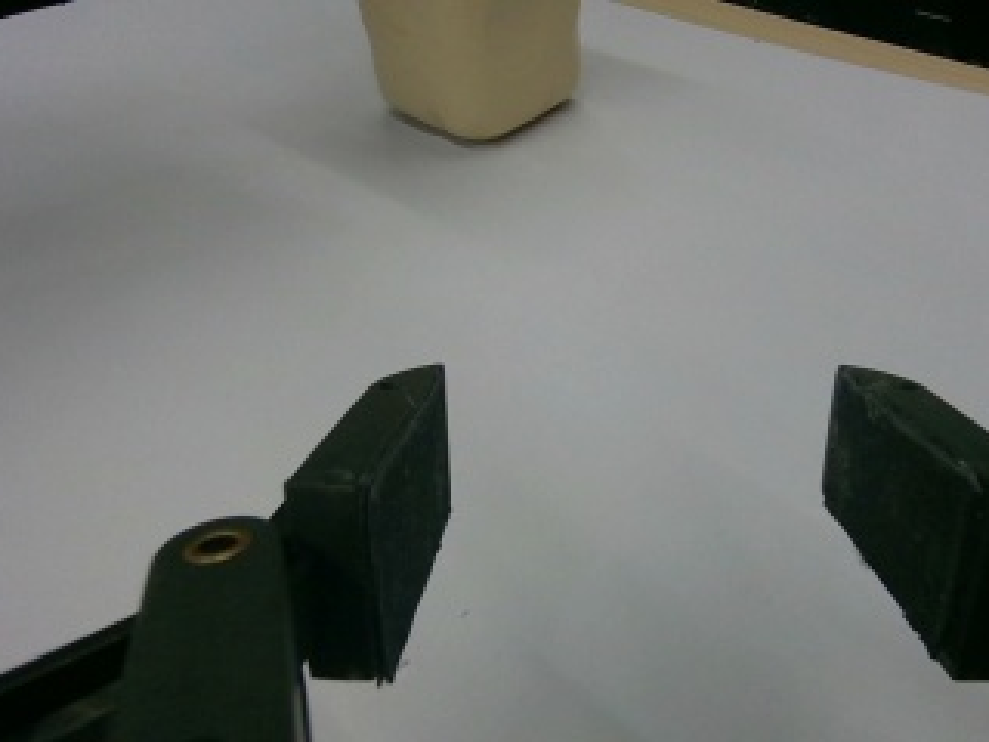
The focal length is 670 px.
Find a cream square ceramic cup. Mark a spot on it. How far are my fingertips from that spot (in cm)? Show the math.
Where the fingertips would meet: at (636, 409), depth ~ 11.2 cm
Cream square ceramic cup: at (477, 57), depth ~ 28.4 cm
Forward = object depth - fingertip depth = 28.4 - 11.2 = 17.2 cm
Right of the fingertips ~ -5.3 cm
Down from the fingertips ~ -13.9 cm
Straight-line distance = sqrt(forward**2 + right**2 + down**2) = sqrt(17.2**2 + (-5.3)**2 + (-13.9)**2) = 22.7 cm
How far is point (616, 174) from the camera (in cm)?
29.9
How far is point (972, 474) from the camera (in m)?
0.069
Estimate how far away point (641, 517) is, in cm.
18.0
